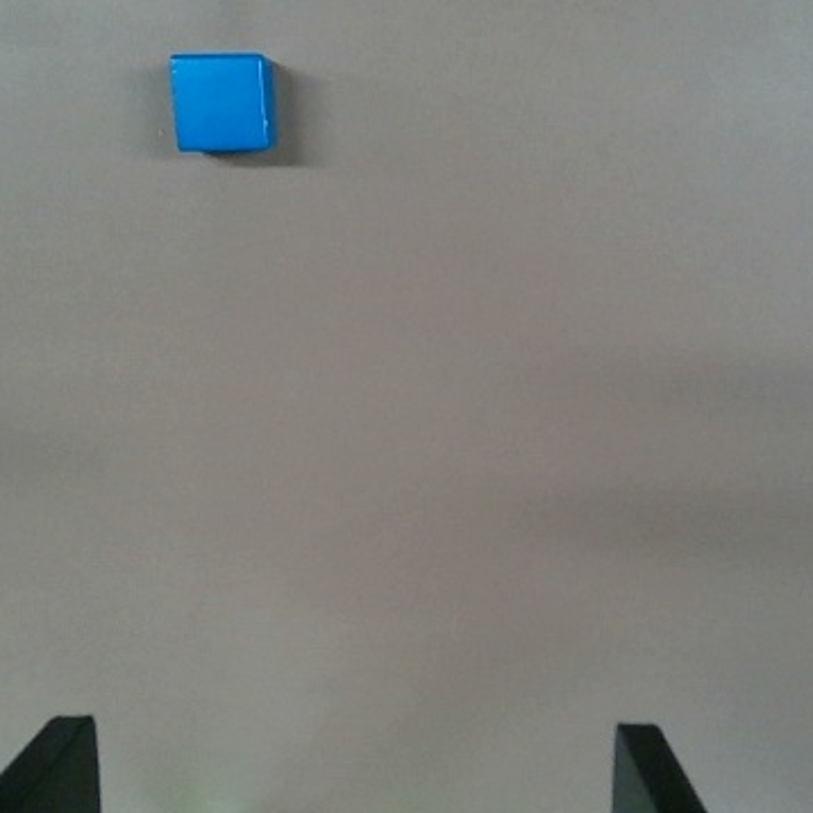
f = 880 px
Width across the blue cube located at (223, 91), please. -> 53 mm.
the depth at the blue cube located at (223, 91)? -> 466 mm.
